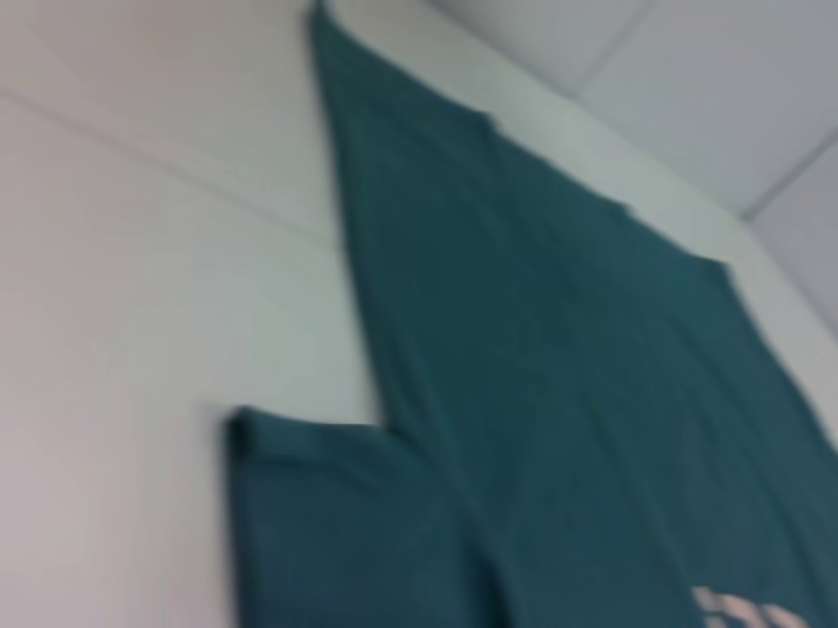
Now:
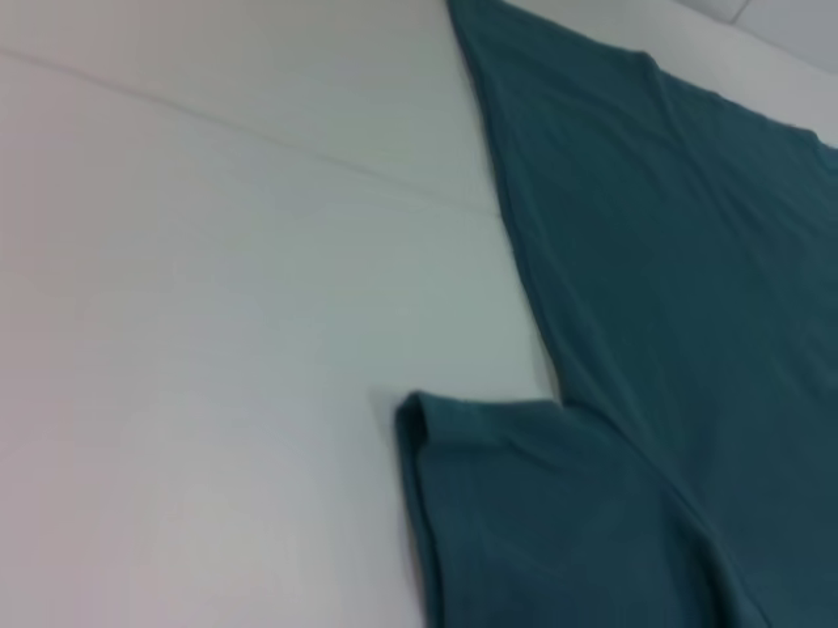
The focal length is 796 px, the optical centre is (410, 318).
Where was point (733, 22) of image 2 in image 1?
[572, 95]
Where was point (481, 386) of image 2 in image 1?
[310, 407]
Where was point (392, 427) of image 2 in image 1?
[217, 436]
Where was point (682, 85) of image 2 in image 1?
[520, 148]
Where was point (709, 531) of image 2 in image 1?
[500, 552]
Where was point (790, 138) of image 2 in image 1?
[607, 208]
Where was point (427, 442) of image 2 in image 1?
[253, 457]
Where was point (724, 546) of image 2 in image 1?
[512, 565]
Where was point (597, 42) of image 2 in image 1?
[448, 98]
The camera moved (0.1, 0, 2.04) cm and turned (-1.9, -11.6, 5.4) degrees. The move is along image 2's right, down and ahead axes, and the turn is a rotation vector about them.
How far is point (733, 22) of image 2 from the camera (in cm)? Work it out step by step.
Match in image 1: (572, 95)
Lens distortion: small
Without the rotation = (572, 95) rotated by (1.9, 11.6, -5.4) degrees = (727, 28)
Shift in x = 727 - 733 = -6 px, too small to triangulate
Estimated depth ≈ 95.7 cm
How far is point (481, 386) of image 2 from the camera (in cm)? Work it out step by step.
Match in image 1: (310, 407)
Lens distortion: small
Without the rotation = (310, 407) rotated by (1.9, 11.6, -5.4) degrees = (479, 381)
Shift in y = 381 - 386 = -5 px, too small to triangulate
Estimated depth ≈ 28.9 cm
